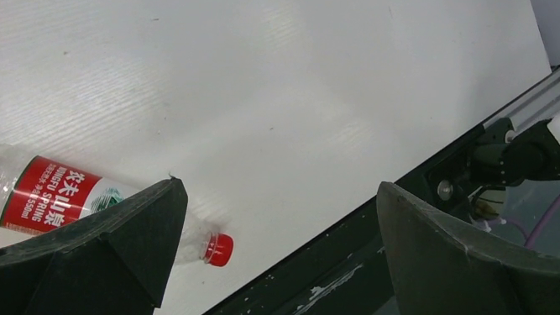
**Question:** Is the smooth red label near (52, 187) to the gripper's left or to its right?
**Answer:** left

